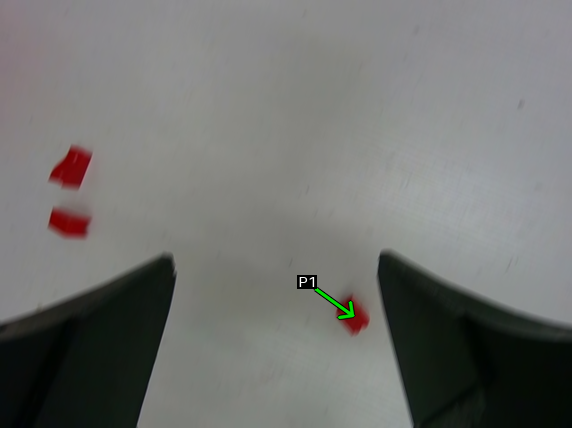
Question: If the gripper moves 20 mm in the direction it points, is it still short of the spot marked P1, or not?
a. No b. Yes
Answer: b

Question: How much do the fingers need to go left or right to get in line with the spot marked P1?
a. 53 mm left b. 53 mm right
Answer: b

